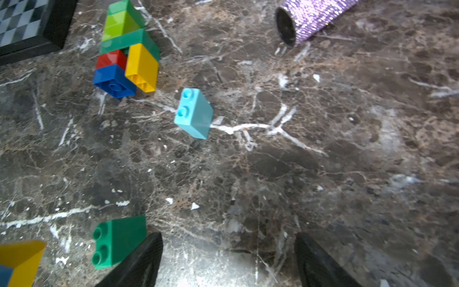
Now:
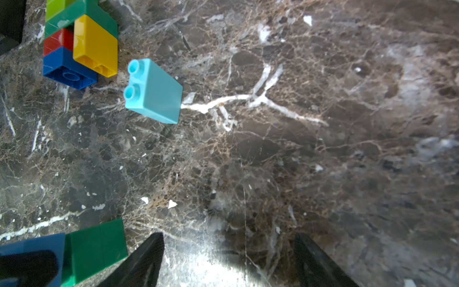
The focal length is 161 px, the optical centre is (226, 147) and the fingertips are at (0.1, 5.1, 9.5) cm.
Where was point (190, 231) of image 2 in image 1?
[209, 231]
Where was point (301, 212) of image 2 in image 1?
[305, 221]
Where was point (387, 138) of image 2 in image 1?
[370, 171]
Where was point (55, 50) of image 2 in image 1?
[108, 65]
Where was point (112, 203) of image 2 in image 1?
[137, 201]
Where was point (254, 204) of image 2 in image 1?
[267, 212]
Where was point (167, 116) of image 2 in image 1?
[202, 133]
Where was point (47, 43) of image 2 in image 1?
[102, 59]
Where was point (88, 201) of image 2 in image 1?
[112, 197]
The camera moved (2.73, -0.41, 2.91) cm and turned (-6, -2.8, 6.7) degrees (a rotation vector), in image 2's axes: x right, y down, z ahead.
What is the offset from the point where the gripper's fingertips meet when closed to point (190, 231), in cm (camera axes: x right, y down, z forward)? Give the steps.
In image 1: (209, 231)
Lens distortion: small
Corrected for the turn = (209, 231) rotated by (6, 2.8, -6.7) degrees = (226, 211)
Disparity in x = 226 - 190 = 36 px
Pixels from centre = 226 - 226 = 0 px
Depth = (focal length * move right - pixels from centre * move ahead) / disparity = (161 * 2.73 - 0 * 2.91) / 36 = (439.53 - 0) / 36 = 439.53 / 36 = 12.2 cm
Right of the camera: about -2.8 cm
Down from the camera: about 6.0 cm
From the fingertips = (right, down, depth) - fingertips = (-2.8, 6.0, 12.2) - (0.1, 5.1, 9.5) = (-2.9, 0.9, 2.7) cm
Would closing now pinch that exact spot? no
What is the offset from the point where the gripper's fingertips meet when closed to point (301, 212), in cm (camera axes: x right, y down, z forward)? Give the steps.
In image 1: (305, 221)
Lens distortion: small
Corrected for the turn = (305, 221) rotated by (6, 2.8, -6.7) degrees = (319, 193)
Disparity in y = 193 - 212 = -19 px
Pixels from centre = 193 - 147 = 46 px
Depth = (focal length * move down - pixels from centre * move ahead) / disparity = (161 * (-0.41) - 46 * 2.91) / (-19) = (-66.01 - 133.86) / (-19) = -199.87 / (-19) = 10.5 cm
Right of the camera: about 4.9 cm
Down from the camera: about 3.9 cm
From the fingertips = (right, down, depth) - fingertips = (4.9, 3.9, 10.5) - (0.1, 5.1, 9.5) = (4.8, -1.2, 1.0) cm
Would closing now pinch that exact spot? maybe
